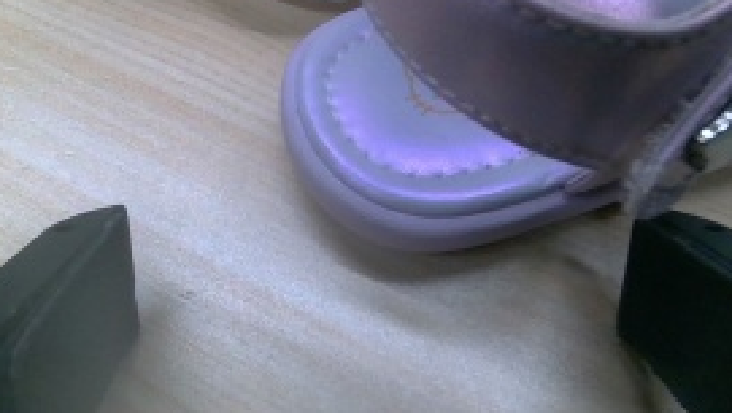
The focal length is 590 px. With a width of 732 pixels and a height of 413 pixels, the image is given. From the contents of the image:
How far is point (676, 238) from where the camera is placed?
7.8 centimetres

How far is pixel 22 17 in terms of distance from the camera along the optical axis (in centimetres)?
13.0

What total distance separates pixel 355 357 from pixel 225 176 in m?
0.043

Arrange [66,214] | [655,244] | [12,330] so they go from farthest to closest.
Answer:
[66,214]
[655,244]
[12,330]

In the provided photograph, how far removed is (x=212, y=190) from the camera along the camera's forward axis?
112 mm

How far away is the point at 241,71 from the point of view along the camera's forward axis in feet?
0.411

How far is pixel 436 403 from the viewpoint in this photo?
9.6 cm

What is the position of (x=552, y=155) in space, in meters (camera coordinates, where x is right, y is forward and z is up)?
(0.022, 0.072, 0.006)

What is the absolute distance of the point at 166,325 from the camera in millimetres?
99

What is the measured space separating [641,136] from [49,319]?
0.071m

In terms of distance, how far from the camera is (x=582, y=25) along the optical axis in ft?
0.189

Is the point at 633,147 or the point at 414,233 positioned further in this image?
the point at 414,233

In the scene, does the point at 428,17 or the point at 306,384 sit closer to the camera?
the point at 428,17

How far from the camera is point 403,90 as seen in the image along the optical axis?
0.106 m

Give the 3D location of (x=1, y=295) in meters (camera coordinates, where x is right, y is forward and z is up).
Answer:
(-0.040, 0.062, -0.010)

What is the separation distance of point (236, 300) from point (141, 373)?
0.77 inches

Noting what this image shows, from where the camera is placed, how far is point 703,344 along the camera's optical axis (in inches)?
2.93

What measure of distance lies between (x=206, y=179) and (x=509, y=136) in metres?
0.064

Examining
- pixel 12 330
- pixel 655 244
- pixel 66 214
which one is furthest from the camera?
pixel 66 214

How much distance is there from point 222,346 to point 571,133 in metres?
0.065

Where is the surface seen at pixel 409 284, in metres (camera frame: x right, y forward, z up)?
(0.007, 0.105, -0.014)

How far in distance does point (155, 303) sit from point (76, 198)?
0.091ft

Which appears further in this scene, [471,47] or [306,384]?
[306,384]
